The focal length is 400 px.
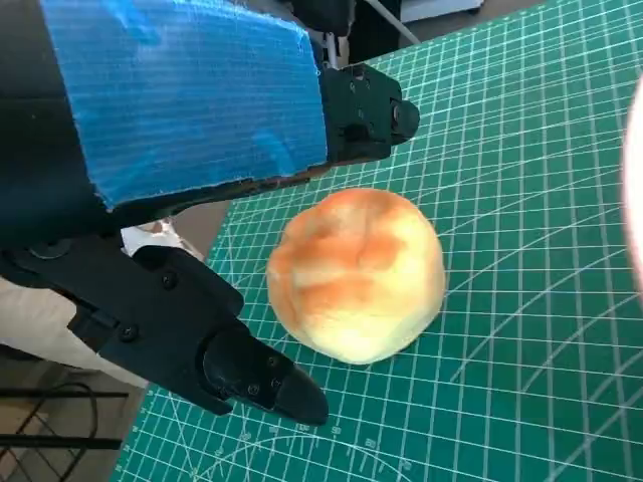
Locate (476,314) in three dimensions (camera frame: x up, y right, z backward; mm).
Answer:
(-29, 63, -158)

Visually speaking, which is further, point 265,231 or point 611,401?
point 265,231

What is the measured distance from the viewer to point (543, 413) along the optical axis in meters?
0.13

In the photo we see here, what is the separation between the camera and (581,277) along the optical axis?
146mm

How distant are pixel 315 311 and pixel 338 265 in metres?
0.02

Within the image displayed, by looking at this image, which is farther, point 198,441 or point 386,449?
point 198,441

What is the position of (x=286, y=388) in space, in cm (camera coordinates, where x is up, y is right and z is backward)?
(-3.7, -0.9, -10.1)

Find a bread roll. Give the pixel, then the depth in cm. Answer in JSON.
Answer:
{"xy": [357, 274], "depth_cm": 14.4}

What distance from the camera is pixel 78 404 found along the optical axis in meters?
1.14

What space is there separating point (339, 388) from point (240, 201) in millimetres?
164

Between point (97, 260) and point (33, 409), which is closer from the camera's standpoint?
point (97, 260)

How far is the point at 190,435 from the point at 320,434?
7.5 cm

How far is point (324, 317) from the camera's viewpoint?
14.5cm

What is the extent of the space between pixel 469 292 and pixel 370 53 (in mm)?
1352

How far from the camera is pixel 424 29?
1.33 meters

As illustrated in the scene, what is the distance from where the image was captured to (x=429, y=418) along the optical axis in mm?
146

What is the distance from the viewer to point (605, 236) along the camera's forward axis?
150mm

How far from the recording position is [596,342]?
0.13m
